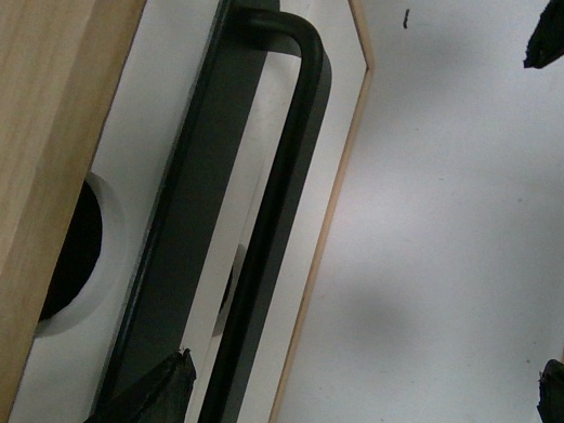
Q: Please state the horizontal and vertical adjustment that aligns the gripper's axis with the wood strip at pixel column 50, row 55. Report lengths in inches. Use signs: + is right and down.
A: -2.6, -2.5
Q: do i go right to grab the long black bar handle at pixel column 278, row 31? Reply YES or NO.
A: NO
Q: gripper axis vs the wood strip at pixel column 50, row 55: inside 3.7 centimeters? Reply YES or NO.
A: NO
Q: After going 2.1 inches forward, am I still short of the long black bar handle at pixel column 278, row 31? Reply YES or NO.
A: YES
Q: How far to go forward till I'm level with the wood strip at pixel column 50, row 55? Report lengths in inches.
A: 0.8
